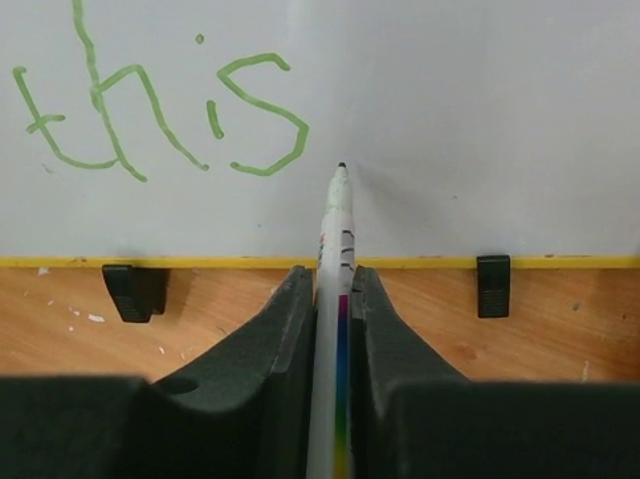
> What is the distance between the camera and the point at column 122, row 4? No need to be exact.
It's 18 centimetres away.
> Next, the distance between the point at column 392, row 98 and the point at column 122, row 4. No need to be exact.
~9 centimetres
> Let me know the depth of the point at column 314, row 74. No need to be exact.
19 centimetres from the camera.
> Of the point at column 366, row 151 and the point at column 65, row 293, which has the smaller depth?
The nearer one is the point at column 366, row 151.
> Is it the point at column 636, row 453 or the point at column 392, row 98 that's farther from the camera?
The point at column 392, row 98 lies farther out.
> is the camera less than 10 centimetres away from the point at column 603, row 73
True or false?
False.
